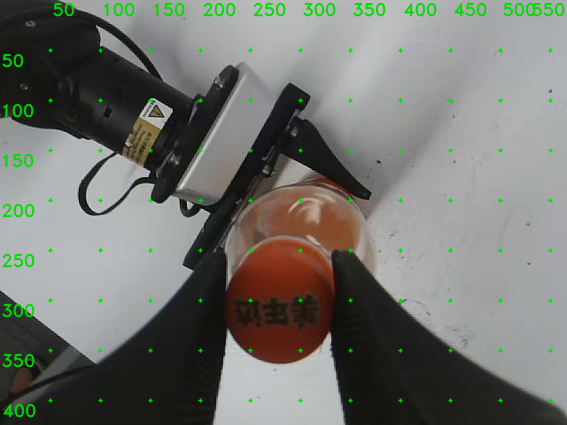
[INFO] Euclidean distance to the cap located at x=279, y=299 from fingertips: 1.8 cm
